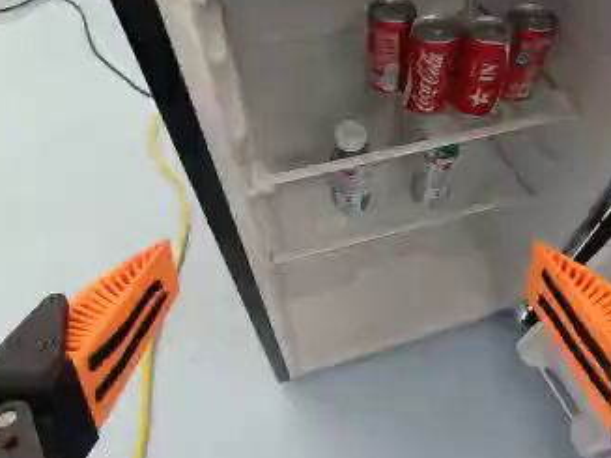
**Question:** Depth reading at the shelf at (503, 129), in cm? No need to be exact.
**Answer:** 49 cm

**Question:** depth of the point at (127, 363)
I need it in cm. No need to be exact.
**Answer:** 16 cm

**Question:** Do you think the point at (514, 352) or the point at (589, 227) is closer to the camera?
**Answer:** the point at (589, 227)

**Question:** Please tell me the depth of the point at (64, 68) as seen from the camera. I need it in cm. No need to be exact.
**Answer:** 122 cm

